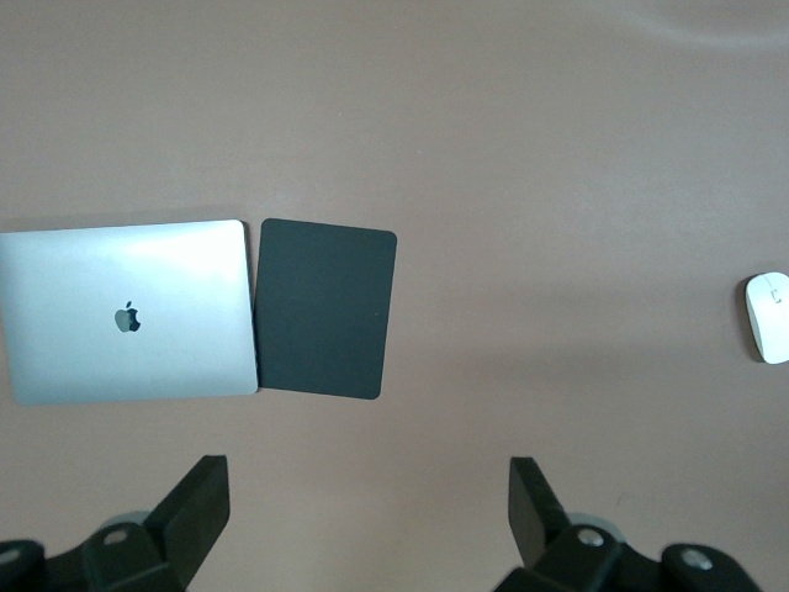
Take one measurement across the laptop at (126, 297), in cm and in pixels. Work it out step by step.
True size ≈ 20.8 cm
Opposite edges: (122, 227), (132, 398)
Size in the image = sqrt((132 - 122)^2 + (398 - 227)^2) = 171 px
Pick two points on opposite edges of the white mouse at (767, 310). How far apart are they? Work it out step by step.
True size ≈ 10.8 cm
Opposite edges: (767, 273), (767, 361)
Size in the image = 361 - 273 = 88 px
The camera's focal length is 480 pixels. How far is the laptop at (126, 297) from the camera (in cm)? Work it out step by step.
Distance from the camera = focal length * true size / size in the image = 480 * 20.8 / 171 = 58.4 cm
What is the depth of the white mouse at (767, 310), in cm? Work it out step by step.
Distance from the camera = focal length * true size / size in the image = 480 * 10.8 / 88 = 58.9 cm
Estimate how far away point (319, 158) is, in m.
0.565
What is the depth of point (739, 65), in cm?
55.7
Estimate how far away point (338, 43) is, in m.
0.551
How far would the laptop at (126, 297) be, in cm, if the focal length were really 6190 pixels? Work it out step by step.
Distance from the camera = focal length * true size / size in the image = 6190 * 20.8 / 171 = 752.9 cm
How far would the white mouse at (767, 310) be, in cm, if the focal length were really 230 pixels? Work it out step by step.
Distance from the camera = focal length * true size / size in the image = 230 * 10.8 / 88 = 28.2 cm
